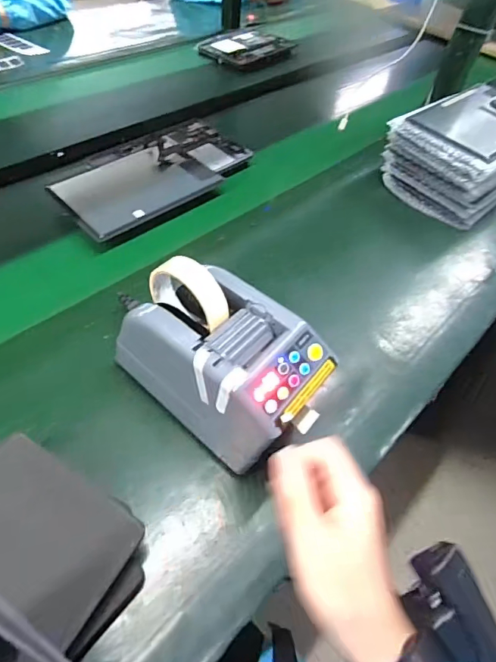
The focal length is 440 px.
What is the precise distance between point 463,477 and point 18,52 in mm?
1577

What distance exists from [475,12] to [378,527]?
100.3cm

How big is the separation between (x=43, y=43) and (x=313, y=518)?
1.43 m

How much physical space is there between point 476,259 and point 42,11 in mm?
1279

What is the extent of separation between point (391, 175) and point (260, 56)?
0.61 metres

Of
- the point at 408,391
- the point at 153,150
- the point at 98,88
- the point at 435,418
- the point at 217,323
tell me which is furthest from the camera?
the point at 435,418

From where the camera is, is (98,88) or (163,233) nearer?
(163,233)

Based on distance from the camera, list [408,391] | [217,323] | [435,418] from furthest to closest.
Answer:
[435,418], [408,391], [217,323]

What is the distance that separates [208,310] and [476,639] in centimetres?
29.7

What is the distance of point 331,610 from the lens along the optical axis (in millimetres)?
285

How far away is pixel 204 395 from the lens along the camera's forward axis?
41.0 centimetres

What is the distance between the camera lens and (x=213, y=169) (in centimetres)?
74.7

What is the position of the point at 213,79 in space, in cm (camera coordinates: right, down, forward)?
(-9.0, -66.6, 110.0)

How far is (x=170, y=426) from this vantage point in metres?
0.49

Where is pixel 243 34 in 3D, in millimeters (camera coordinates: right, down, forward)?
(-14, -875, 1213)

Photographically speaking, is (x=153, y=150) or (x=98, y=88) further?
(x=98, y=88)

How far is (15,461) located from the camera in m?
0.40

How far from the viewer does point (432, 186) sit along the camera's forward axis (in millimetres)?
757

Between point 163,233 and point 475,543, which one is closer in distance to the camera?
point 163,233

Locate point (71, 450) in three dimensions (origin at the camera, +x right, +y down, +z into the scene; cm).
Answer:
(-18.1, 12.0, 46.3)

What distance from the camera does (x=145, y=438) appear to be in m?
0.48

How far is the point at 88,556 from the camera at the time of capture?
0.37 m

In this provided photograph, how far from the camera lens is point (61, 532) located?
0.38 metres
